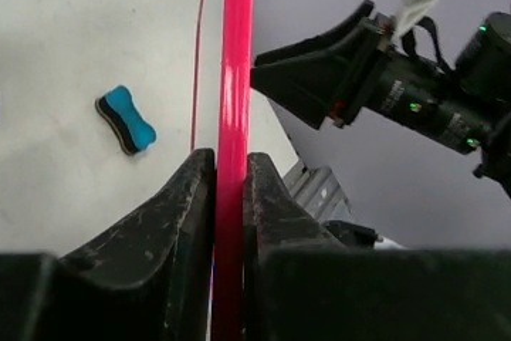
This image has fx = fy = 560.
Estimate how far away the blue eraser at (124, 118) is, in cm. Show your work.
True size ~ 7.0 cm
Endpoints: (108, 93), (144, 149)
Size in pixels = sqrt((144 - 108)**2 + (149 - 93)**2) = 67 px
Depth = focal length * true size / size in pixels = 560 * 7.0 / 67 = 58.5 cm
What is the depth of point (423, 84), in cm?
46.5
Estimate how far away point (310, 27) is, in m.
0.871
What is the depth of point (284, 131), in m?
0.940
